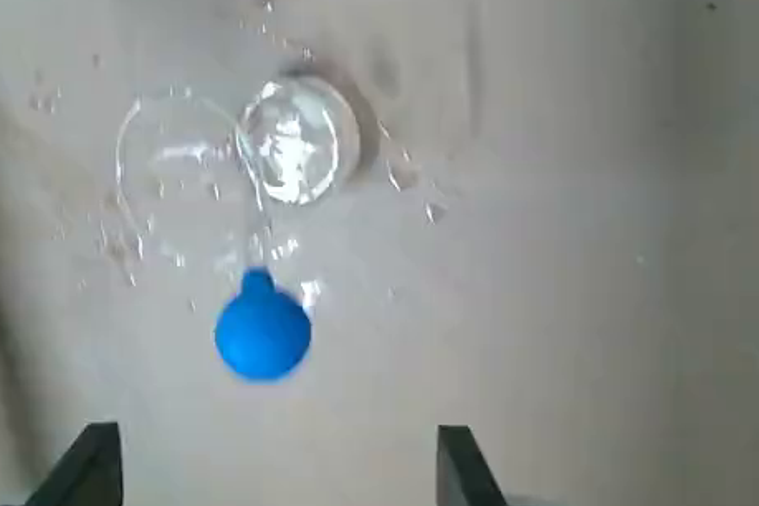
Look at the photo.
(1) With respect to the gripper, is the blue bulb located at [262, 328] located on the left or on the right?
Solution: left
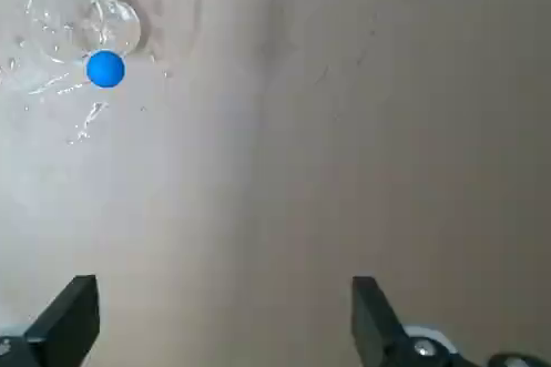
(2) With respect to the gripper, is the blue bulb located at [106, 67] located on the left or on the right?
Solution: left
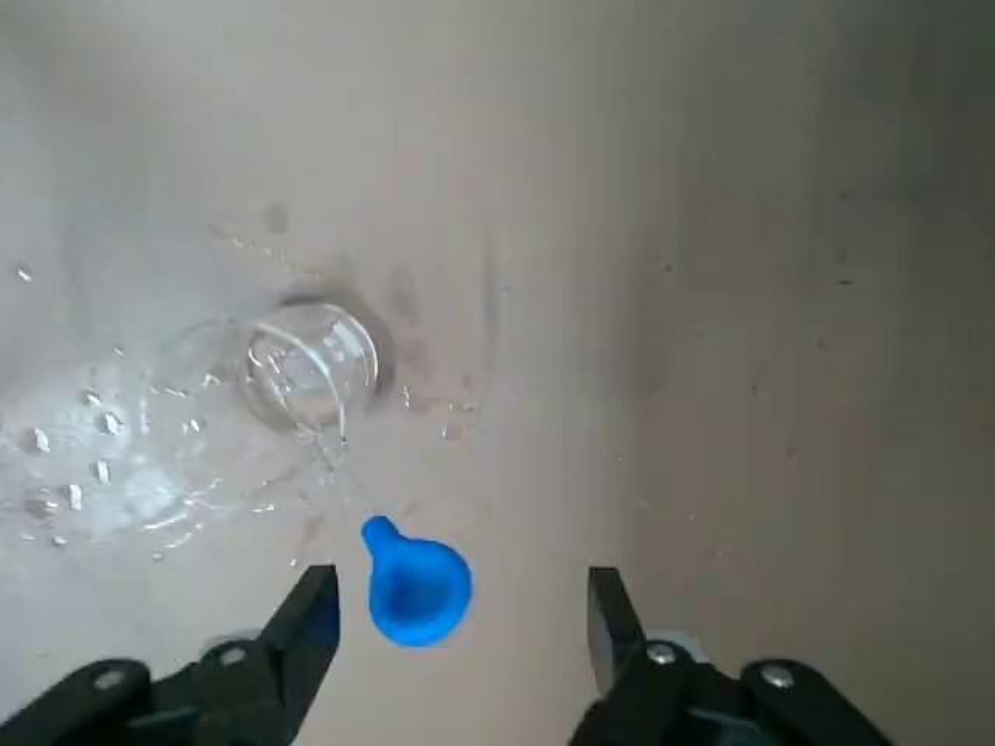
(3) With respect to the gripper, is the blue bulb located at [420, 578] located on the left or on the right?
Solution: left
